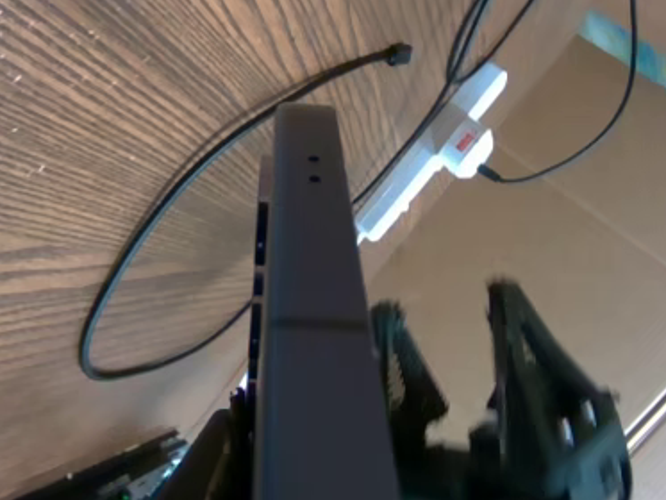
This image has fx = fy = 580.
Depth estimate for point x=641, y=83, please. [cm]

92.2 centimeters

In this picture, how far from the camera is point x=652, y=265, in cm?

90.0 centimeters

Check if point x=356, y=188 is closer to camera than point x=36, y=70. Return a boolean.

False

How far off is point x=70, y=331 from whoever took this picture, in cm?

27.9 centimeters

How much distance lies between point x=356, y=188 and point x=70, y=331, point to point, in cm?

29.8 centimeters

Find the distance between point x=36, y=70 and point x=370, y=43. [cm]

21.4 centimeters

